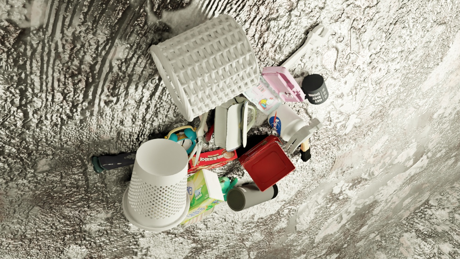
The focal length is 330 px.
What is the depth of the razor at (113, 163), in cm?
91.9
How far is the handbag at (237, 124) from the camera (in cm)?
100.3
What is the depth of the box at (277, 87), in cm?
100.7
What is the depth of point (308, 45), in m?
0.990
